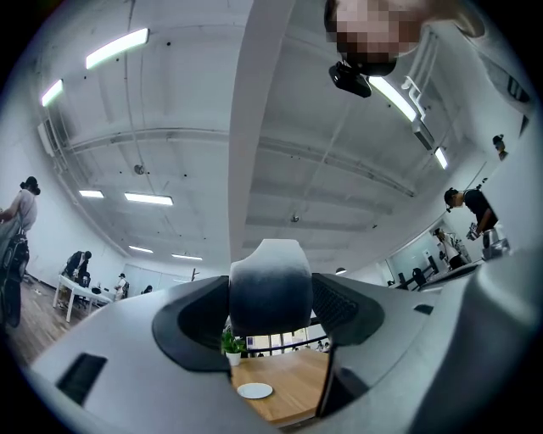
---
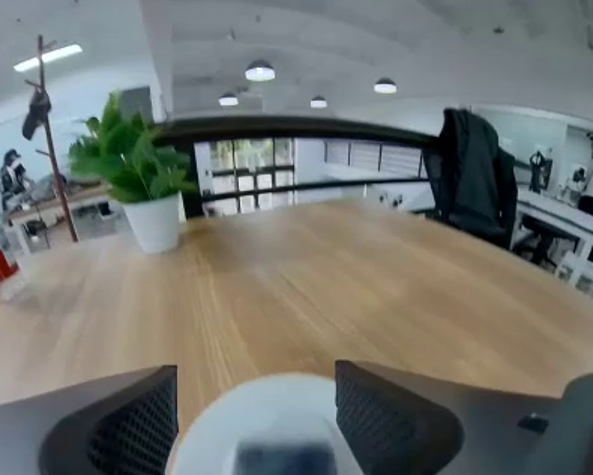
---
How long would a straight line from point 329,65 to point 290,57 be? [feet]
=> 4.1 feet
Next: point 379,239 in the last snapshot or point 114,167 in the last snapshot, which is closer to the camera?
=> point 114,167 in the last snapshot
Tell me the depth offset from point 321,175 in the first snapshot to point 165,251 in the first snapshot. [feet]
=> 7.4 feet
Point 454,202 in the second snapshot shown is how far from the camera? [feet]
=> 3.4 feet
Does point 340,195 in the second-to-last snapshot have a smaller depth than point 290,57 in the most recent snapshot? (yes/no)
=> yes
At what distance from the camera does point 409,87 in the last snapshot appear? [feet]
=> 18.2 feet
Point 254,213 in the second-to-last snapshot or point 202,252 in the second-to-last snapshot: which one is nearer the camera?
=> point 254,213 in the second-to-last snapshot
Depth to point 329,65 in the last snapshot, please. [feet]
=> 19.9 feet
